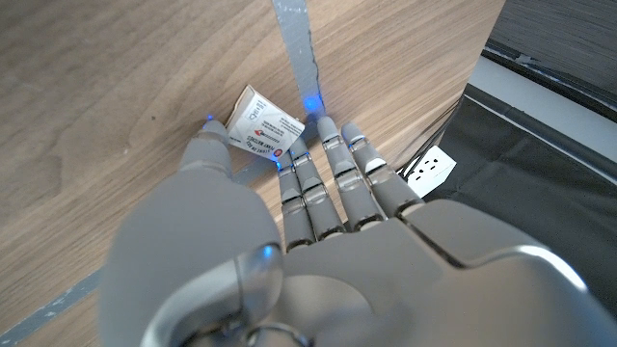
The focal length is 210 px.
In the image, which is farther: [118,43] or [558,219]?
[558,219]

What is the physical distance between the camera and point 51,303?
0.133 meters

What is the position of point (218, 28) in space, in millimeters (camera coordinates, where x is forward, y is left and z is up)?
(86, 34, 56)

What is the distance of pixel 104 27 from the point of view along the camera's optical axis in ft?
0.234

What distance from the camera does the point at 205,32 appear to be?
3.34 inches

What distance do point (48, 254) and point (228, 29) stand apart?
140mm

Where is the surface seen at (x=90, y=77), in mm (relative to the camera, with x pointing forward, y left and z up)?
(77, 77, 34)

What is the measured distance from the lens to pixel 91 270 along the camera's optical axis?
13.1 cm

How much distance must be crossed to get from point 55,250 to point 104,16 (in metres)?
0.113

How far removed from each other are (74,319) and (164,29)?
0.195 m

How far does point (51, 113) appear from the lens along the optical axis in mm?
78

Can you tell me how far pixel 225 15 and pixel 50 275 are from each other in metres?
0.159

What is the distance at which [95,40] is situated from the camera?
7.2 cm

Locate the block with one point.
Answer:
(430,168)

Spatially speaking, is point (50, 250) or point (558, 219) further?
point (558, 219)

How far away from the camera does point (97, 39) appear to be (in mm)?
72

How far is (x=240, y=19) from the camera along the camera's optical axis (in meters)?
0.088
